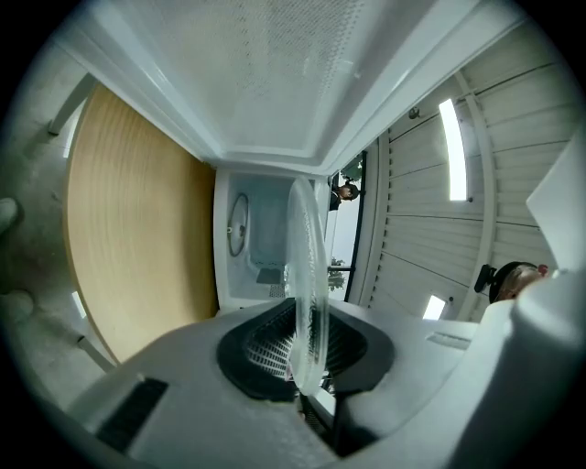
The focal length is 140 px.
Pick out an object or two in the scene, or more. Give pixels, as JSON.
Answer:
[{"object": "plate", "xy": [305, 266]}]

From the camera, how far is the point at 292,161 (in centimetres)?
20.9

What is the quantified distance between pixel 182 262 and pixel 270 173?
0.239 metres

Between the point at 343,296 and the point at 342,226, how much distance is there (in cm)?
163.6

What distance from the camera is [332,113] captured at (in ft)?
0.327

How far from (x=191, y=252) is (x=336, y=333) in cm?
27.0

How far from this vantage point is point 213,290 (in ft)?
1.027

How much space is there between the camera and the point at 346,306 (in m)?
0.086

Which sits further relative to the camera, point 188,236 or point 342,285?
point 342,285

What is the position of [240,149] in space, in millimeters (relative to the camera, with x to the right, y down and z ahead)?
(-84, -122, 179)

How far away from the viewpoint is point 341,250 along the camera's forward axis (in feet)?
9.653

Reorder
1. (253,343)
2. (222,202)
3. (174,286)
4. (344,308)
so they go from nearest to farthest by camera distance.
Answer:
(253,343) → (344,308) → (174,286) → (222,202)

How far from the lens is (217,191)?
0.254m

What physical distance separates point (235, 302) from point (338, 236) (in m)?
2.818

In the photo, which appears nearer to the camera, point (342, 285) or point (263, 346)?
point (263, 346)

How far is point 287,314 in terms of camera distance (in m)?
0.089

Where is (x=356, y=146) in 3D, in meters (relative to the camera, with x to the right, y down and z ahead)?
(0.069, -0.100, 0.139)

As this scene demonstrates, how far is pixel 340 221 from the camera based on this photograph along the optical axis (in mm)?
2886
